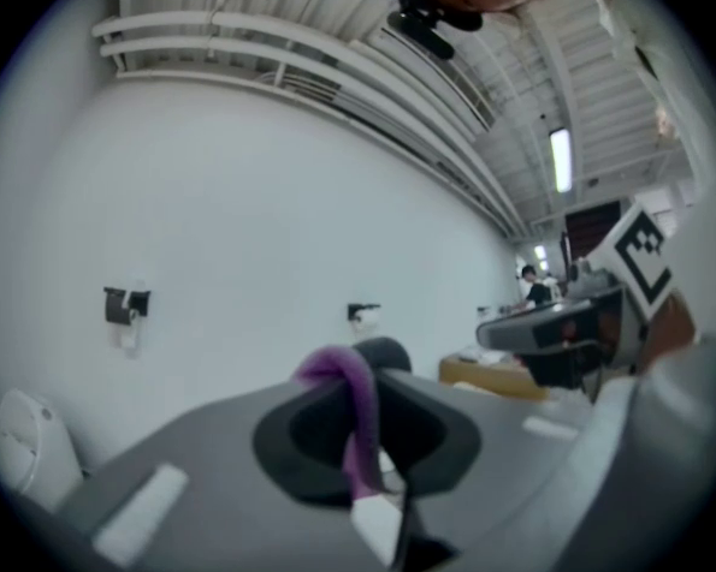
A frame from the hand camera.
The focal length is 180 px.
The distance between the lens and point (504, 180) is 198.0 cm.
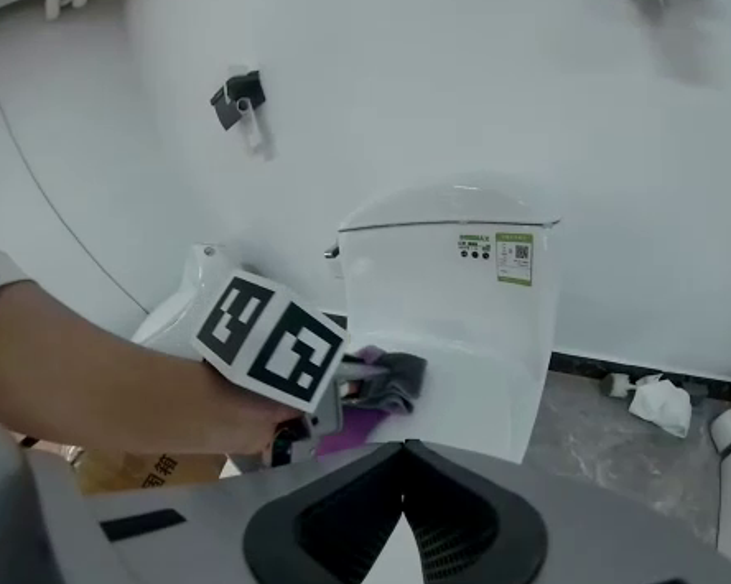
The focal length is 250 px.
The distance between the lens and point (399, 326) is 45.6 cm.
